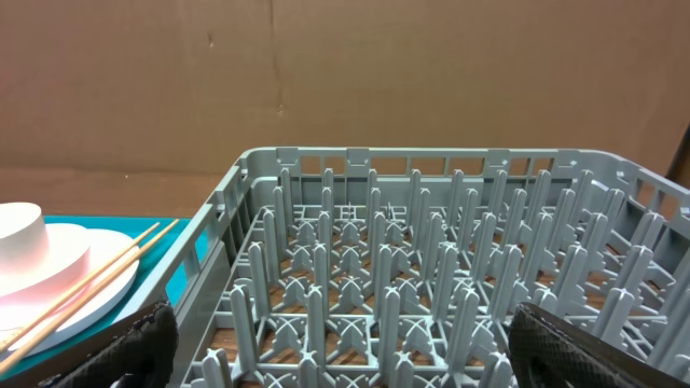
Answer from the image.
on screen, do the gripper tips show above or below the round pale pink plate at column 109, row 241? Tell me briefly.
The gripper tips appear below the round pale pink plate at column 109, row 241 in the picture.
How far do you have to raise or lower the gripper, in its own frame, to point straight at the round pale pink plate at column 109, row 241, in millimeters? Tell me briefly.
Go 145mm down.
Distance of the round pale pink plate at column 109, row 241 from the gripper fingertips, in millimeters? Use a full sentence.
The distance from the fingertips to the round pale pink plate at column 109, row 241 is 403mm.
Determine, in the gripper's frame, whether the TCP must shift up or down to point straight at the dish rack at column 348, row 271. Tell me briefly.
Shift down.
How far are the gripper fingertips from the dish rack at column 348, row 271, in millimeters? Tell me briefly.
Distance from the fingertips to the dish rack: 287mm.
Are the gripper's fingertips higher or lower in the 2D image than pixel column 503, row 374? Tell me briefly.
The gripper's fingertips are higher in the 2D image.
